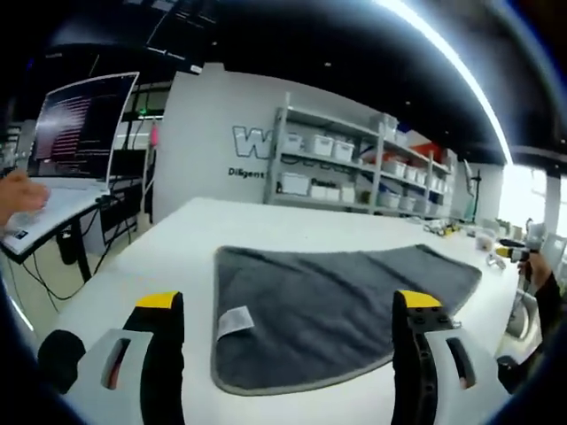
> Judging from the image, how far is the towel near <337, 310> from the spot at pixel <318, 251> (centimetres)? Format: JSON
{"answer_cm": 24.9}
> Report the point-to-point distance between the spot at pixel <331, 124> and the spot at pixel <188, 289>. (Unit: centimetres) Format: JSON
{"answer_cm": 267.3}
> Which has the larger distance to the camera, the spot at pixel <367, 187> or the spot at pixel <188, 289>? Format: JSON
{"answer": "spot at pixel <367, 187>"}
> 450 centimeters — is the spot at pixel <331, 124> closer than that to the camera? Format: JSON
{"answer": true}
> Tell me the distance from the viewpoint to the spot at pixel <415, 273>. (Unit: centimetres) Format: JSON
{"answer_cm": 38.1}
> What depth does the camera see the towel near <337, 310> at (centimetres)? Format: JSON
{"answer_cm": 24.3}
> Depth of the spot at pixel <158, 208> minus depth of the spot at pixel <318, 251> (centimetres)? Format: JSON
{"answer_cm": 182.9}
